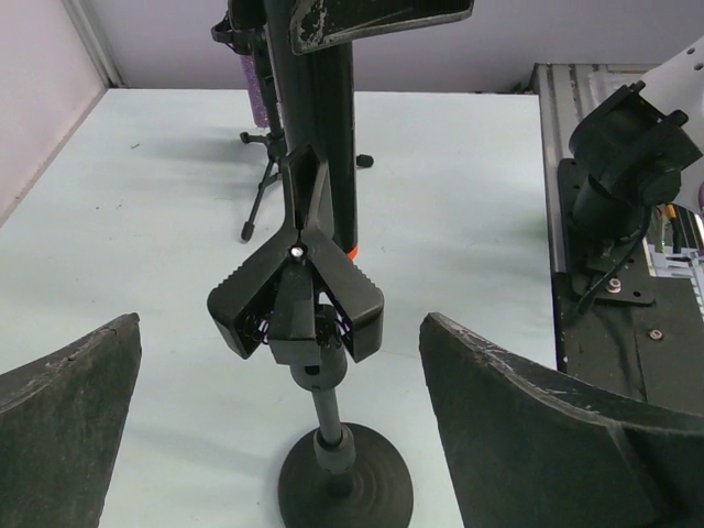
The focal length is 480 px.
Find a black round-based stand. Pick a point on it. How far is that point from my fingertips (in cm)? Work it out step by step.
Where the fingertips would meet: at (279, 325), depth: about 14.9 cm
Black round-based stand: at (376, 503), depth: about 37.6 cm
Ahead = object depth - fingertip depth = 37.6 - 14.9 = 22.7 cm
Right of the fingertips: about 7.5 cm
Down from the fingertips: about 17.2 cm
Distance = sqrt(ahead^2 + right^2 + down^2) = sqrt(22.7^2 + 7.5^2 + 17.2^2) = 29.5 cm
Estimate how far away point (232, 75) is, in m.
0.833
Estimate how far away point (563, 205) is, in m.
0.521
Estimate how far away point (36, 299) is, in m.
0.573
